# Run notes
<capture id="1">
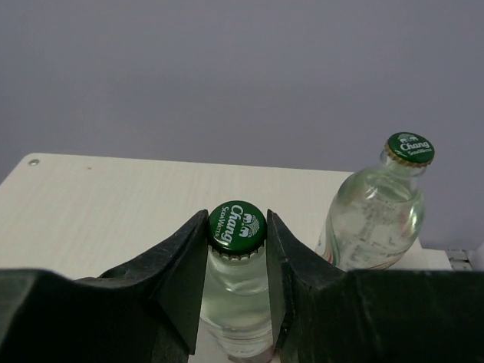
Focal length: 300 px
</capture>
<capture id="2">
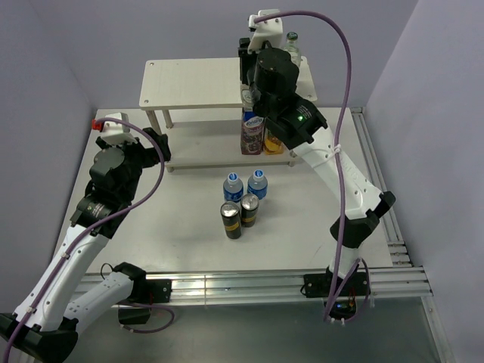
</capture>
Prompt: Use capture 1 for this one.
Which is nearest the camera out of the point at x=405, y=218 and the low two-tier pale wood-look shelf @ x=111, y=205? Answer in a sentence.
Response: The point at x=405, y=218 is closest.

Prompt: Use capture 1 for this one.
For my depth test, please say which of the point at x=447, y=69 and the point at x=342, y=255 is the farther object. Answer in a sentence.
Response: It would be the point at x=447, y=69.

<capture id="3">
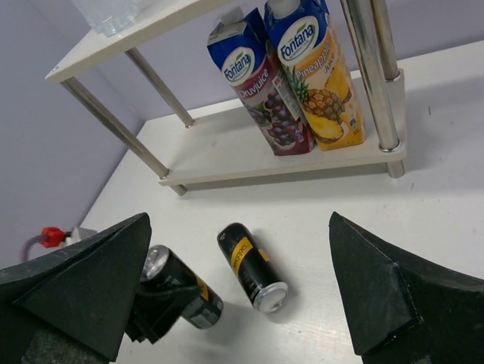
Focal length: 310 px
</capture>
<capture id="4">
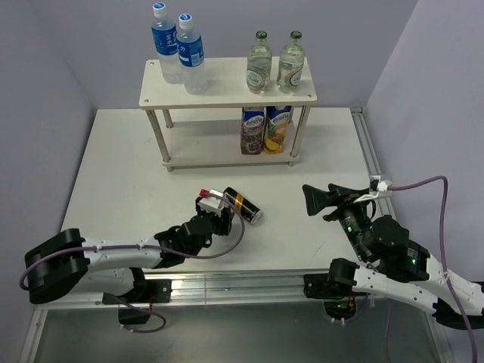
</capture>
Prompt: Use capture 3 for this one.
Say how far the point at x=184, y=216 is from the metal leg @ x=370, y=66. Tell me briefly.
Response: Around 18.6 in, point to point.

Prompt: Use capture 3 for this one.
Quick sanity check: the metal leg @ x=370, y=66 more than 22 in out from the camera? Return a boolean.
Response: false

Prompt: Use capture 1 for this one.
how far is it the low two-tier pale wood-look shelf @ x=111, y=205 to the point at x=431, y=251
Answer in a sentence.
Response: That's roughly 28.2 in.

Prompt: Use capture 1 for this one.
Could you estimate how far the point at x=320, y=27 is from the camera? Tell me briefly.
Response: About 15.5 in.

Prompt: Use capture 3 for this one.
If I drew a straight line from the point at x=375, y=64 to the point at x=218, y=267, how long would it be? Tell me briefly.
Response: Looks like 15.7 in.

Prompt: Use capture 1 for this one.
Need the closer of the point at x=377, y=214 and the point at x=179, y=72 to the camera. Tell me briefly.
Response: Closer: the point at x=377, y=214

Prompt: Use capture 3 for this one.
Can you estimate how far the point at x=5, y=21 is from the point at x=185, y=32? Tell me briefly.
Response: Best guess: 17.3 in.

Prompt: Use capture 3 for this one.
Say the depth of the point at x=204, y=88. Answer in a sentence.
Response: I'd say 35.0 in.

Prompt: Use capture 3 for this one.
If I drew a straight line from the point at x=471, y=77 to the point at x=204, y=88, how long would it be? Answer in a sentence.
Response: I get 24.7 in.

